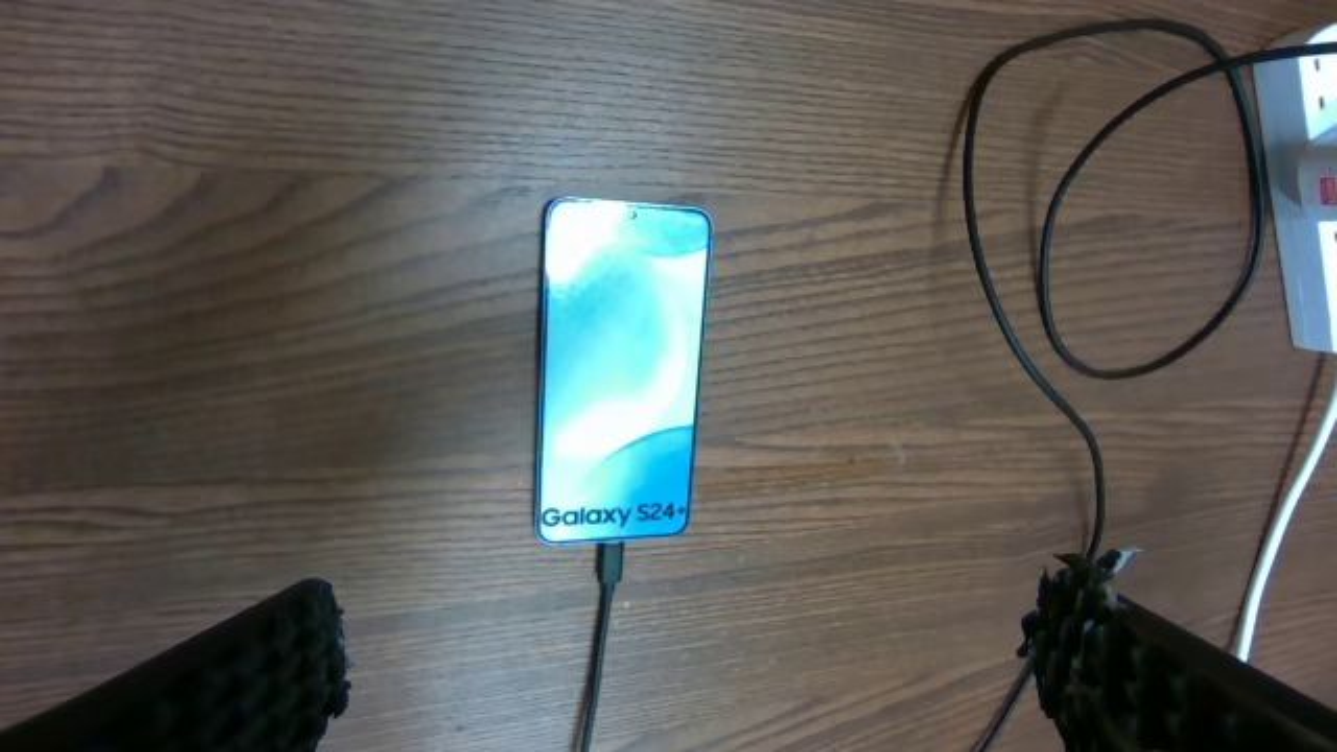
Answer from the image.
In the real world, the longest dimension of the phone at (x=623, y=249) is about 158 mm.
